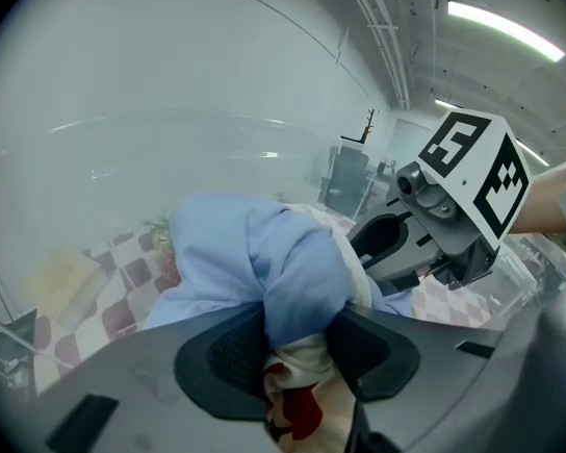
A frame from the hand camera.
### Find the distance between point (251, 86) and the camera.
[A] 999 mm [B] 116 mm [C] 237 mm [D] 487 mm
[A] 999 mm

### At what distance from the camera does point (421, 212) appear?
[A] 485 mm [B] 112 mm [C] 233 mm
[B] 112 mm

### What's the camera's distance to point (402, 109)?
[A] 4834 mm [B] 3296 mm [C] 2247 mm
[B] 3296 mm

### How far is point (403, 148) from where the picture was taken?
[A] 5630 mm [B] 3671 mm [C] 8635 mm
[B] 3671 mm

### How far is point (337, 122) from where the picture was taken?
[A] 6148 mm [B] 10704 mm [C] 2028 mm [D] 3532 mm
[C] 2028 mm

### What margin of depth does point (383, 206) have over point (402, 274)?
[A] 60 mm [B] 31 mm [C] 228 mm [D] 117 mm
[A] 60 mm

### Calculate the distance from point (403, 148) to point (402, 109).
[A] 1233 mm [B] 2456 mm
[A] 1233 mm

